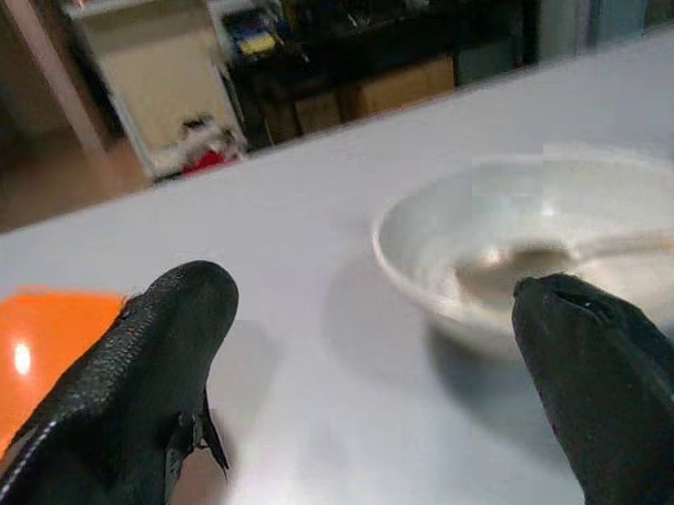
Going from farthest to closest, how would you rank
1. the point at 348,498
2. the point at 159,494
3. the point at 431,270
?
the point at 431,270
the point at 348,498
the point at 159,494

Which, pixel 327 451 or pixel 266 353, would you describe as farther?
pixel 266 353

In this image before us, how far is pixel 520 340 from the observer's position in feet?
0.32

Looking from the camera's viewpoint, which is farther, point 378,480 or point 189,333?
point 378,480

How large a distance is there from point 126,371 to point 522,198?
267mm

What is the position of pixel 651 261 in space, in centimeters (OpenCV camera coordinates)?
(14.9, 0.4, 21.3)

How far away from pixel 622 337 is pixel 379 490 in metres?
0.16

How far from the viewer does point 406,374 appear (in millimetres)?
246

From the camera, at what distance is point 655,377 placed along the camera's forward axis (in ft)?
0.21

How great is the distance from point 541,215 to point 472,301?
0.231 feet

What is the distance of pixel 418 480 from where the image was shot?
0.646ft

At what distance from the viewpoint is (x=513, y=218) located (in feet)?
0.93

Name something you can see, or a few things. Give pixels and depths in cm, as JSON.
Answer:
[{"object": "bowl", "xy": [507, 237], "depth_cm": 28.2}]

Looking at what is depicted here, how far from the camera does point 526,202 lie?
0.916 ft

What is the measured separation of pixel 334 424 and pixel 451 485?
64mm

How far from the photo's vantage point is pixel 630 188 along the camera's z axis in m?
0.24

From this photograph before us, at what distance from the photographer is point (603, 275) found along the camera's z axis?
234 millimetres

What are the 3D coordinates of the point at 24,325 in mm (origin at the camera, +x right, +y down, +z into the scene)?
(-195, 45, 280)
